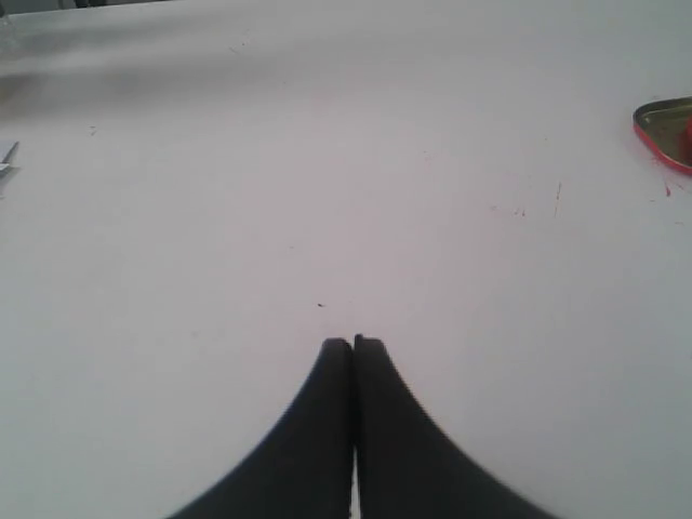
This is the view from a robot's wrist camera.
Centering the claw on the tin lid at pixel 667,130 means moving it 9 inches right and 0 inches up.
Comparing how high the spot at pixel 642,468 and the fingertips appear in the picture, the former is lower.
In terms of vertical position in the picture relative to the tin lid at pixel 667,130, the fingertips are further down.
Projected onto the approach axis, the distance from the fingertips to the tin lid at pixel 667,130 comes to 11 inches.
